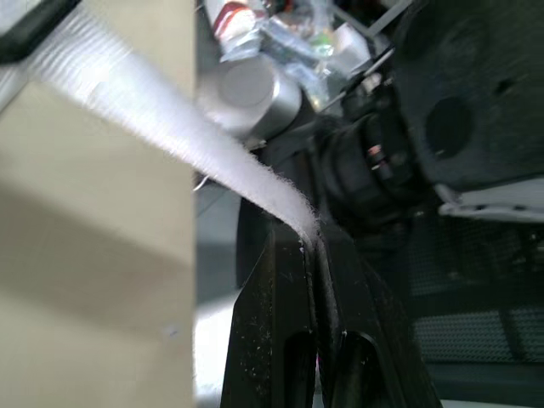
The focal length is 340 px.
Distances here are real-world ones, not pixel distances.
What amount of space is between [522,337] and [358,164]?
0.297 m

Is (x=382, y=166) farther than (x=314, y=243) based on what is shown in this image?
Yes

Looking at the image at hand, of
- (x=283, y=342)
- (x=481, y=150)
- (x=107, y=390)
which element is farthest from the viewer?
(x=481, y=150)

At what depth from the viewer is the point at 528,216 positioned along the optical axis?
0.145 meters

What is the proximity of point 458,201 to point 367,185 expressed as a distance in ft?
0.230

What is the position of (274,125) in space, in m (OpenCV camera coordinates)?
(0.002, -0.077, 0.326)

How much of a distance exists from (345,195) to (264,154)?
0.108 metres

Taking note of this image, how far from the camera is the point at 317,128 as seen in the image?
0.279 metres

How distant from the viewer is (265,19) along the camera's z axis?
103.7 centimetres

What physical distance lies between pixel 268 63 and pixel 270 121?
55 mm

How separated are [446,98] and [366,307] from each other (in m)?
0.133

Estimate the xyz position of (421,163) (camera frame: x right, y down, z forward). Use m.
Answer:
(0.079, -0.022, 0.178)

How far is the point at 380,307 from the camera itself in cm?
6.7

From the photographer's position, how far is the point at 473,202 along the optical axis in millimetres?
163

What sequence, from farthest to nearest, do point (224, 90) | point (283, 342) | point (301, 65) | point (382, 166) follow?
point (301, 65), point (224, 90), point (382, 166), point (283, 342)

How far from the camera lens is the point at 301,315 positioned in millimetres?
61

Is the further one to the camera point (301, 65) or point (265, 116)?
point (301, 65)

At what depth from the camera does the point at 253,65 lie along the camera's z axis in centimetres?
31.6

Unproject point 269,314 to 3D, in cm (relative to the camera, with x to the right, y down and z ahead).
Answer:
(-0.1, 2.1, 6.3)

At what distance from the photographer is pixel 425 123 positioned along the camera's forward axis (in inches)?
6.74

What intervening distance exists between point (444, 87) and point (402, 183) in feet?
0.220

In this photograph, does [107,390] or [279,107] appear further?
[279,107]

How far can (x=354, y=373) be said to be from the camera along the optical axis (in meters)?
0.061
